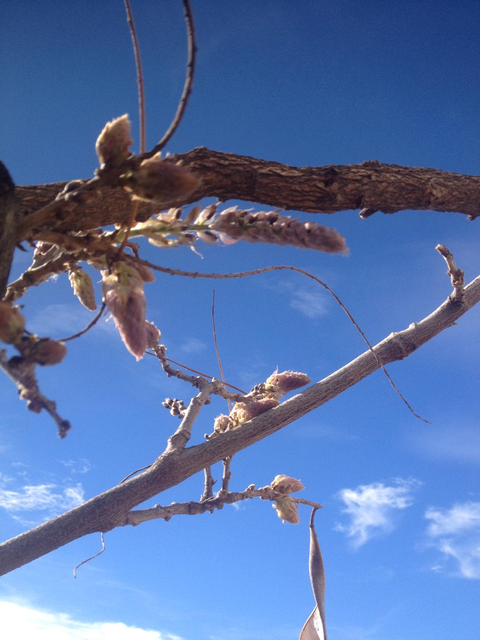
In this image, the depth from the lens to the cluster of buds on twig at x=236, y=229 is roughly 311 millimeters.
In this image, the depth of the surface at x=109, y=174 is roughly 281 millimeters.
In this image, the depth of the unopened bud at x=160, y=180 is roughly 271 millimeters.
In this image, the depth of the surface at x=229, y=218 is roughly 313 millimeters.
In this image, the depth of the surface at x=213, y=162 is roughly 341 millimeters.
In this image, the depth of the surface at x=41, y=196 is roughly 318 millimeters.
